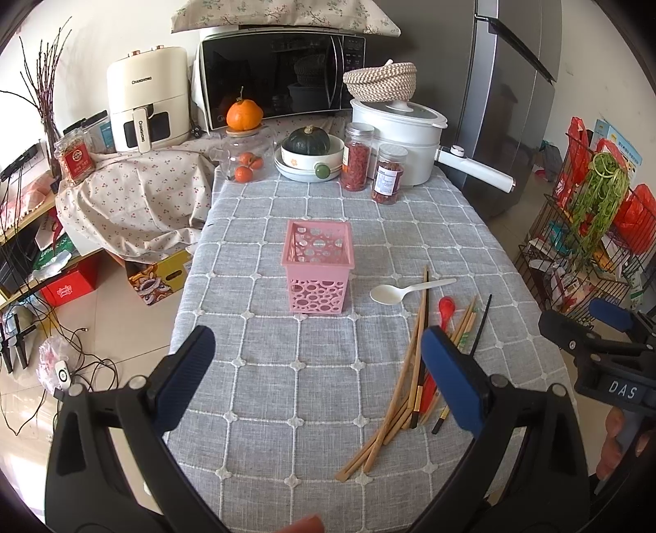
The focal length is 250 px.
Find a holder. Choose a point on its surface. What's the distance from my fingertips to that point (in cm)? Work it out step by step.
Where the fingertips would meet: at (316, 323), depth ~ 13.1 cm
Holder: at (318, 267), depth ~ 25.9 cm
Ahead = object depth - fingertip depth = 25.9 - 13.1 = 12.8 cm
Right of the fingertips ~ 0.2 cm
Down from the fingertips ~ -2.5 cm
Straight-line distance = sqrt(ahead**2 + right**2 + down**2) = sqrt(12.8**2 + 0.2**2 + (-2.5)**2) = 13.0 cm
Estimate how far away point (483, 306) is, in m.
0.328
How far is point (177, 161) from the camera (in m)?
0.529
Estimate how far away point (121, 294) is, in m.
0.683
